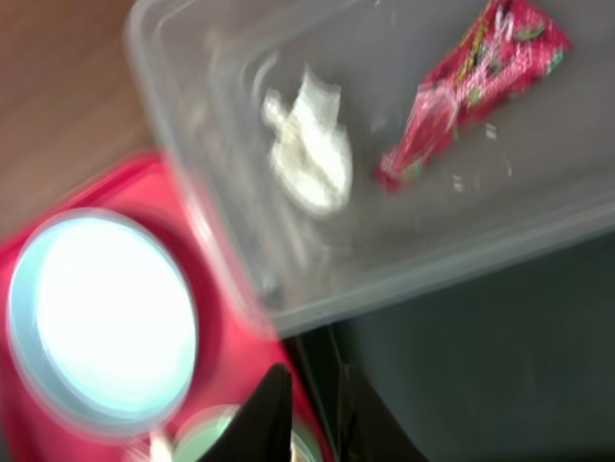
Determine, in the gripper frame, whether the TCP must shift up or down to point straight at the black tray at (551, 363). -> Down
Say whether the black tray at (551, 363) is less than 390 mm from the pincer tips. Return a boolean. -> True
